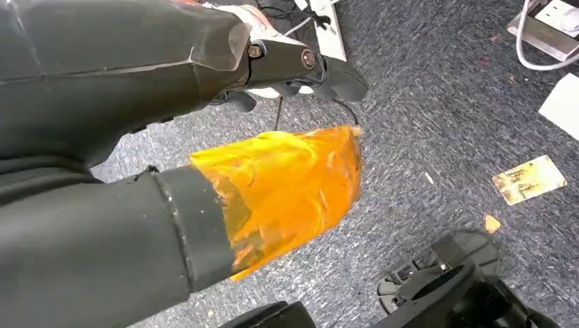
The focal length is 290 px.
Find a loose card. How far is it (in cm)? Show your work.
Pixel: (529, 180)
Endpoints: (522, 163), (535, 196)
Size in the image = sqrt((535 - 522)**2 + (196 - 163)**2) = 35 px
Actual size ~ 5.4 cm
Distance = focal length * actual size / size in the image = 290 * 5.4 / 35 = 44.7 cm
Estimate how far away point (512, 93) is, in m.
0.48
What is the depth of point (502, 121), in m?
0.48
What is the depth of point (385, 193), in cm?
58.4
